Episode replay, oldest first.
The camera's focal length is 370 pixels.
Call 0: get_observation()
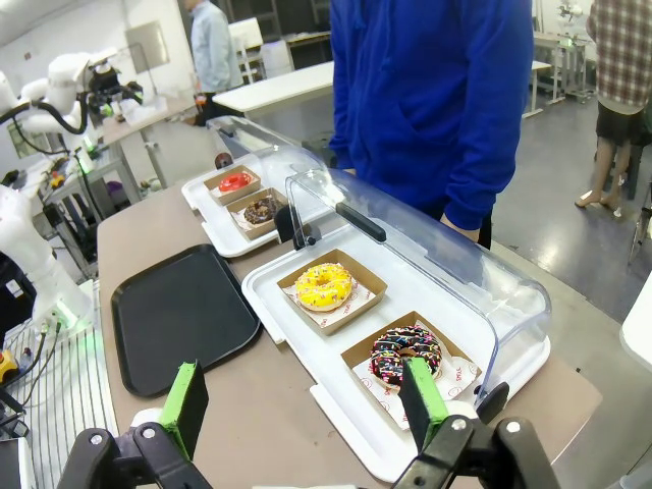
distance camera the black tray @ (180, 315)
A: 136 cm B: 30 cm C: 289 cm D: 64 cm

D

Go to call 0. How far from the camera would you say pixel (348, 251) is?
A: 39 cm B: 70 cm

B

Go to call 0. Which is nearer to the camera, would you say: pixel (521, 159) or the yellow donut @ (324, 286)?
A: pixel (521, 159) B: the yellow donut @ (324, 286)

B

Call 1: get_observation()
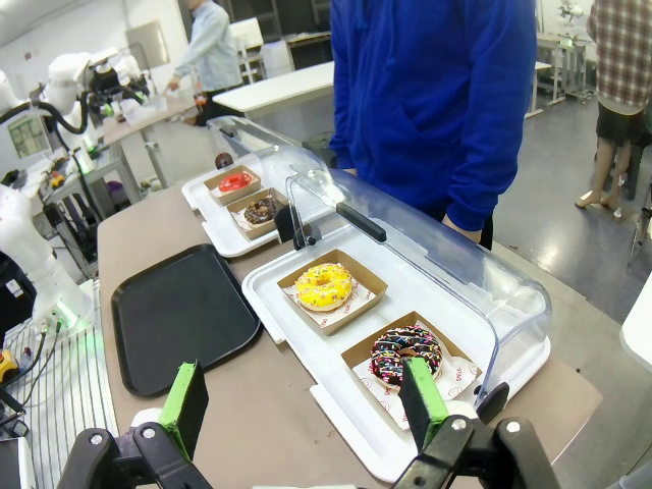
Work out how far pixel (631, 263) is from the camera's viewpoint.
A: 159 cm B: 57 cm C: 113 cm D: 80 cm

A

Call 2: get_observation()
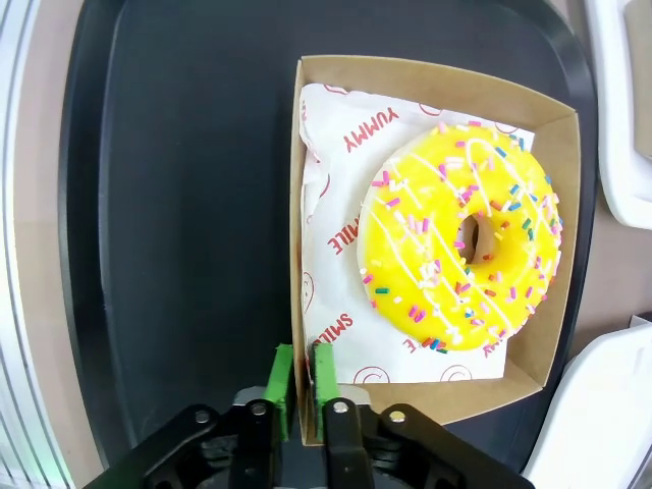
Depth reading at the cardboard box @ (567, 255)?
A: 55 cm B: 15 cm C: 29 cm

B

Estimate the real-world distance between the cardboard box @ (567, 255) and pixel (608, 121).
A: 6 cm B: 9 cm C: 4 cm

B

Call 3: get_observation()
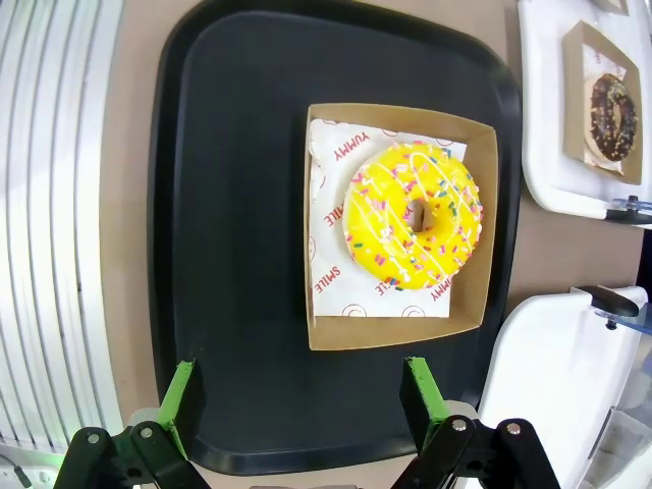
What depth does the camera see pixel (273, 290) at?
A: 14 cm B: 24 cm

B

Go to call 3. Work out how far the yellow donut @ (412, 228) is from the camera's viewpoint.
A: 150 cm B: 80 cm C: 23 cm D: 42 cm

C

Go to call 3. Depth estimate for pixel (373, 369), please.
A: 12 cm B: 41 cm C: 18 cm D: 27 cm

D

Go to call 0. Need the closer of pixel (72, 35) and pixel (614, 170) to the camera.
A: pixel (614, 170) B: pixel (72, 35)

A

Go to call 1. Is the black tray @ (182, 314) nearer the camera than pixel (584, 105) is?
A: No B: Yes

B

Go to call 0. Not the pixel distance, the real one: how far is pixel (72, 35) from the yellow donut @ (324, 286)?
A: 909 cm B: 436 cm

B

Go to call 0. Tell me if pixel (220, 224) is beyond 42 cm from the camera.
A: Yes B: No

A

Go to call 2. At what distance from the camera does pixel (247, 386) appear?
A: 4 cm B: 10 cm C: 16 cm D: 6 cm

C

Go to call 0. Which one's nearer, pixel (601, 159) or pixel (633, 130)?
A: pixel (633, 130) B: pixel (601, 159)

A

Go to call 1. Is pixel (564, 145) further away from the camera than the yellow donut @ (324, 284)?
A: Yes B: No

A

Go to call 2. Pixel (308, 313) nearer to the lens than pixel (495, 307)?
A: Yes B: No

B

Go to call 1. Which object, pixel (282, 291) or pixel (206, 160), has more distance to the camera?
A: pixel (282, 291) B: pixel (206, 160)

B

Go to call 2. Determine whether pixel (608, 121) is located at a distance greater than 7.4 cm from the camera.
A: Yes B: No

A

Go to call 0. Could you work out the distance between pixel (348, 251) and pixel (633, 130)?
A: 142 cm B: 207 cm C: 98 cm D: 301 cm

B

